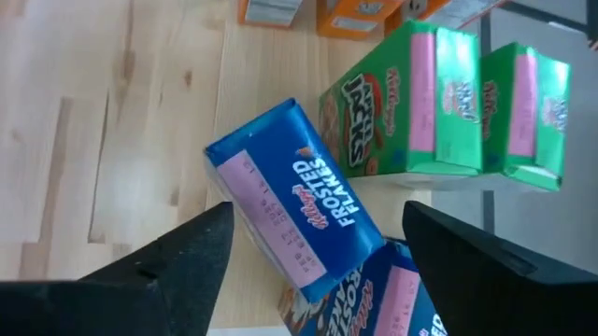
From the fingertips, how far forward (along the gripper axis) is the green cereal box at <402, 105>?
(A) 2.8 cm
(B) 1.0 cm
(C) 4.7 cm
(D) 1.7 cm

C

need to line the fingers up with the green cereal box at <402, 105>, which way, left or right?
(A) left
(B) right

B

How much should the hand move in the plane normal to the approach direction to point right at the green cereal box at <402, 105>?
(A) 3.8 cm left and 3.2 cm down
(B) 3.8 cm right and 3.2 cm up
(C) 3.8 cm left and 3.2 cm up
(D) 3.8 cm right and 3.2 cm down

B

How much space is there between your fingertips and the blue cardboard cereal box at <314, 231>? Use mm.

8 mm.

